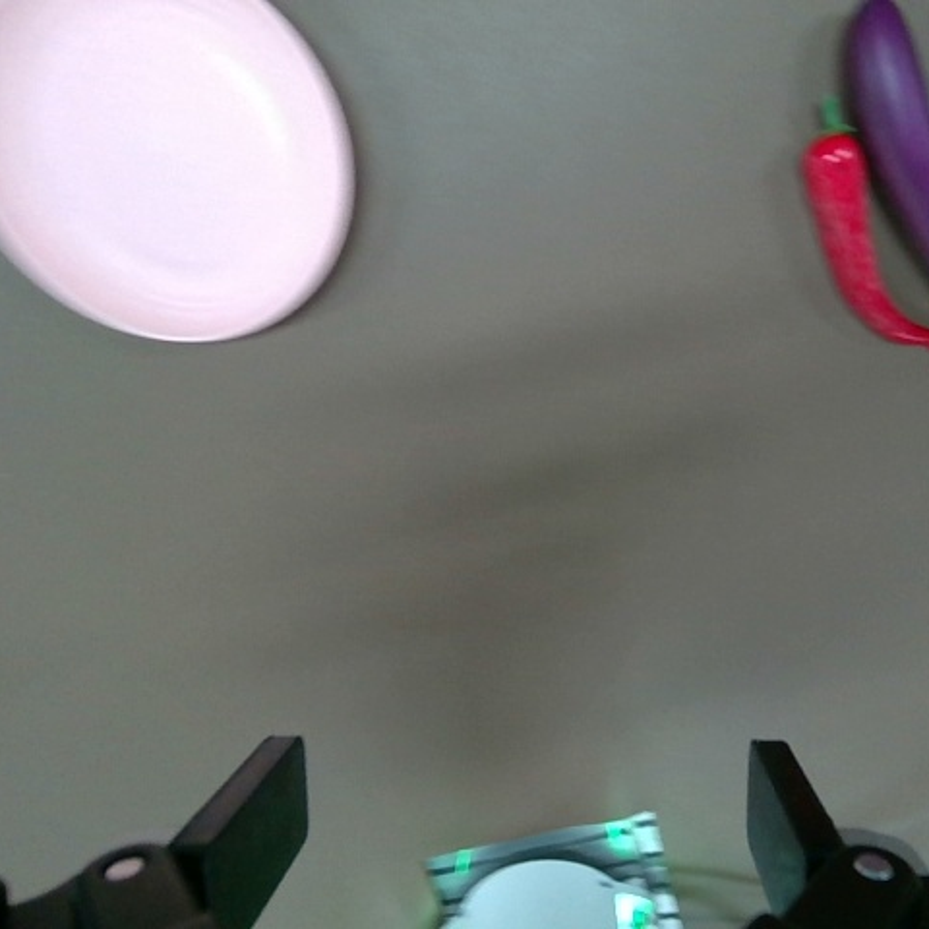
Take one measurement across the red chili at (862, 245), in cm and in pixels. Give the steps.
True span: about 14.0 cm
Endpoints: (815, 139), (905, 343)
Apparent span = sqrt((905 - 815)^2 + (343 - 139)^2) = 223 px
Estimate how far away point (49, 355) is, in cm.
45.3
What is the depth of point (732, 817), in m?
0.631
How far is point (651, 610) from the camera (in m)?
0.550
